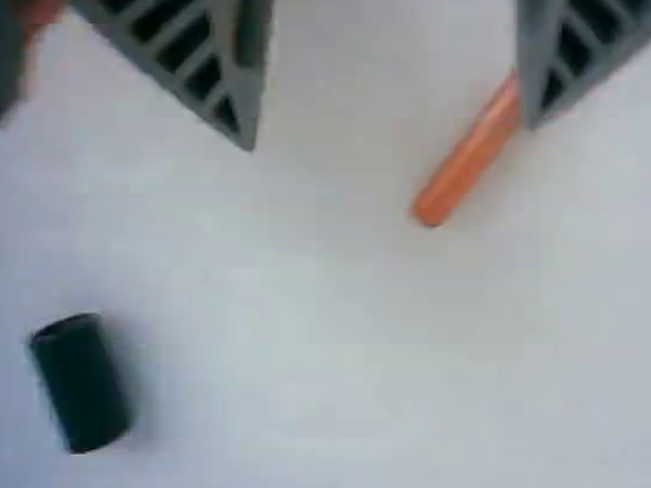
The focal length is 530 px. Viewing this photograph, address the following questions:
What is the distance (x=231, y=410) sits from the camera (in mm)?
252

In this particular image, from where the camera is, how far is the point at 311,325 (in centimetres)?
26.9

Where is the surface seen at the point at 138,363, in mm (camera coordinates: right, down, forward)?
(-87, 56, 252)

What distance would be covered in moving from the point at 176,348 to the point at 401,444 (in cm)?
11.7

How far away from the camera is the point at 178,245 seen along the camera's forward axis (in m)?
0.270

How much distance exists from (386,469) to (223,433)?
78mm

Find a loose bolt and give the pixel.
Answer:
(465, 165)

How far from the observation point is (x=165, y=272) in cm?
26.6

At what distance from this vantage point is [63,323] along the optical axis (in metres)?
0.243

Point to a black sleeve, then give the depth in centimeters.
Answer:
(79, 381), 23.3 centimeters

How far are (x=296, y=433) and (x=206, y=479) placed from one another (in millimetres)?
44

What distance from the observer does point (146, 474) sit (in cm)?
23.8

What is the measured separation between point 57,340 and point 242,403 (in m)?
0.086

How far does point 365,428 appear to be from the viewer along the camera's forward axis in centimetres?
25.8

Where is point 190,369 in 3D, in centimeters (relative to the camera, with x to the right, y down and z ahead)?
(-6.4, 5.9, 25.5)

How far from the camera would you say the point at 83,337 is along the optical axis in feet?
0.779
